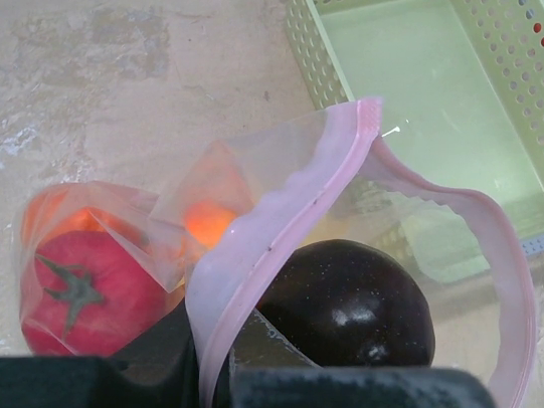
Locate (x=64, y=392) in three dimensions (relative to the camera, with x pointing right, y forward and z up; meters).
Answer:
(-0.015, 0.030, -0.014)

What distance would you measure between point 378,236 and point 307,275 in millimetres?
256

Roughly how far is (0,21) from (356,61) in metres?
0.342

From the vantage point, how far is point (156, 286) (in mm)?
225

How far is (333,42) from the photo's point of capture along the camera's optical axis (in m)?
0.438

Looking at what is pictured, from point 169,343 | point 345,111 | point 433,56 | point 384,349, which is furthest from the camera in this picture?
point 433,56

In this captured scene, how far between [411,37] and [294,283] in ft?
1.290

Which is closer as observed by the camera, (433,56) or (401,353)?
(401,353)

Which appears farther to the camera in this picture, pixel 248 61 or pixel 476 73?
pixel 476 73

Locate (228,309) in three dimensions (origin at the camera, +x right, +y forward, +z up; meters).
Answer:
(-0.009, 0.083, -0.020)

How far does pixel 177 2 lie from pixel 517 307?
394 mm

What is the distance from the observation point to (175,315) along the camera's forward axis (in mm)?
100

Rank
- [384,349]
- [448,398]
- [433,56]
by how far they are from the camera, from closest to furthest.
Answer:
[448,398]
[384,349]
[433,56]

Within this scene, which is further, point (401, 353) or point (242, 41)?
point (242, 41)

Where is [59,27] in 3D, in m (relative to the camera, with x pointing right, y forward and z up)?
(-0.201, 0.393, 0.166)

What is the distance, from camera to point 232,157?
1.265 feet

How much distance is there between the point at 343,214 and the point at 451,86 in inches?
7.22

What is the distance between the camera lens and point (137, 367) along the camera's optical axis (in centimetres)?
6.8

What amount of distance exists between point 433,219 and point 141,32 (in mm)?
326

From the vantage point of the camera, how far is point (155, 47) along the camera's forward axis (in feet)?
1.328

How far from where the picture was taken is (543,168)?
427mm

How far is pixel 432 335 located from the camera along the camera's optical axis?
0.153 metres

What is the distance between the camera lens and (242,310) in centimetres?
8.3
